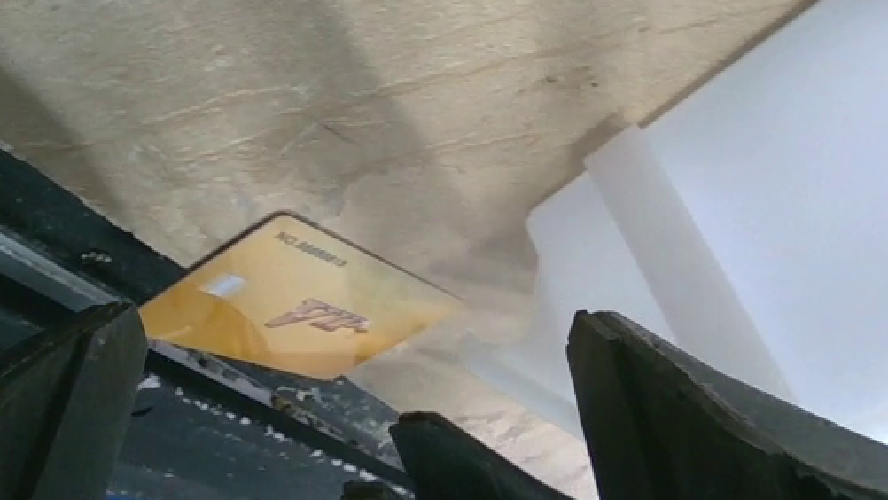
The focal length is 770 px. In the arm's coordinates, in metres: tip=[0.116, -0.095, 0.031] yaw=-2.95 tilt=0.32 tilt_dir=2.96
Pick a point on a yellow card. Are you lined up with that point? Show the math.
Yellow card: pixel (296, 305)
Going straight down, the gripper lands at: (319, 201)
Error right in the picture ≈ -0.010 m
Error up in the picture ≈ -0.045 m
Picture right, in the arm's axes = (cos(yaw), sin(yaw)) = (cos(-2.95), sin(-2.95)) = (-0.982, -0.190)
Picture up, in the arm's axes = (-sin(yaw), cos(yaw)) = (0.190, -0.982)
Move = error right * picture right + error up * picture up = -0.010 * (-0.982, -0.190) + (-0.045) * (0.190, -0.982) = (0.001, 0.046) m
Goal = tip + move = (0.116, -0.095) + (0.001, 0.046) = (0.117, -0.049) m
Length of the move = sqrt(0.001^2 + 0.046^2) = 0.046 m
Lined up (within 0.02 m)? 0.046 >= 0.02, so no
